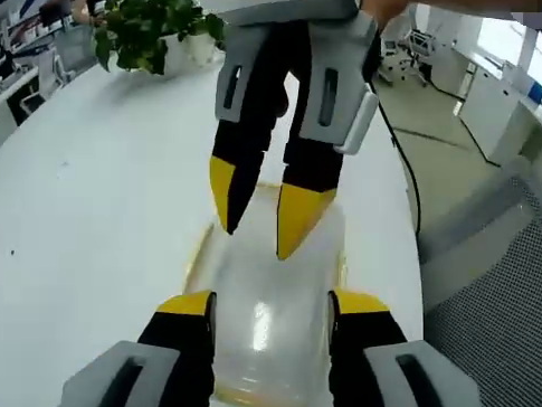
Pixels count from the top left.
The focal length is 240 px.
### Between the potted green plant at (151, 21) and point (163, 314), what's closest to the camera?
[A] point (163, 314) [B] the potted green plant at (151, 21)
[A] point (163, 314)

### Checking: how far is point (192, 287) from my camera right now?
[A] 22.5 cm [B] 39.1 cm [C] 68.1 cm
[A] 22.5 cm

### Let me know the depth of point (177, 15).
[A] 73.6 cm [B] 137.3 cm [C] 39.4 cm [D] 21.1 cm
[C] 39.4 cm

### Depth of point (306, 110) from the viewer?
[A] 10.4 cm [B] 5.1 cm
[A] 10.4 cm

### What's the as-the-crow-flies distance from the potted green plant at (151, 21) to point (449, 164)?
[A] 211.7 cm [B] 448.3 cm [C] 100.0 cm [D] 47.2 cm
[A] 211.7 cm

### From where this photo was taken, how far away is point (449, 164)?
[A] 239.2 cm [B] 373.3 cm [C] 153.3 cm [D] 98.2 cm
[C] 153.3 cm

